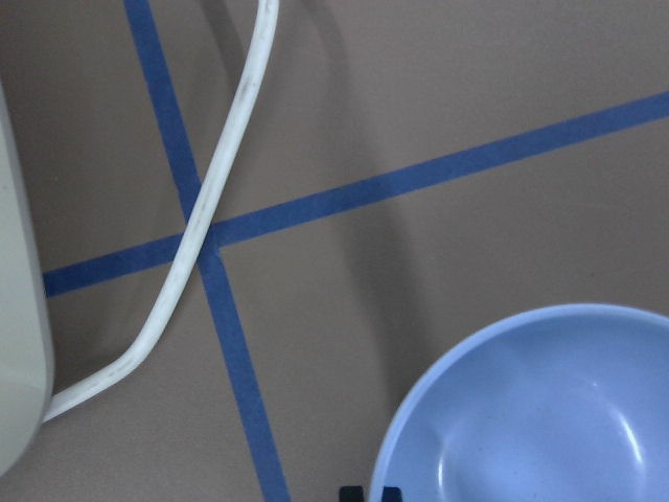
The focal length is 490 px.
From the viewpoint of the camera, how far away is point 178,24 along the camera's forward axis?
0.195 meters

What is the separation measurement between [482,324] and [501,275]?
0.021 meters

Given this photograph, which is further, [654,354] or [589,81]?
[589,81]

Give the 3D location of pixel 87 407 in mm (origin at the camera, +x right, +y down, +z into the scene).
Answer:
(-97, 61, 190)

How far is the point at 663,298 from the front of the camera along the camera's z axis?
0.639ft

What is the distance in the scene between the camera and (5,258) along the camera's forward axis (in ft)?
0.511

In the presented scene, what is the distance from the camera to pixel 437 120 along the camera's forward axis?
196mm

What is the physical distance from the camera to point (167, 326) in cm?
19.2

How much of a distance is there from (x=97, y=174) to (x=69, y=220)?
0.021 meters

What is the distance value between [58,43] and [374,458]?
8.23 inches

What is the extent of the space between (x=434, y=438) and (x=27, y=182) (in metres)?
0.188

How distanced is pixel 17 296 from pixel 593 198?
0.214 meters

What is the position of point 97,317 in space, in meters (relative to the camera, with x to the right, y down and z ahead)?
(-0.094, 0.025, 0.192)

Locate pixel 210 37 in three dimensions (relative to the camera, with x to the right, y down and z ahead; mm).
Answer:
(-50, -87, 195)

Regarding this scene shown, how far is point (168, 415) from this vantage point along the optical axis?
19.1 cm

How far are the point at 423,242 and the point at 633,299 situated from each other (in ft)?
0.288

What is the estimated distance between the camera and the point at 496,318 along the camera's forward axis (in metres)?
0.194

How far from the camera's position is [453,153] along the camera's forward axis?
0.641 feet

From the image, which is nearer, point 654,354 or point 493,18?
point 654,354

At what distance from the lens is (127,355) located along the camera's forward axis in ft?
0.607
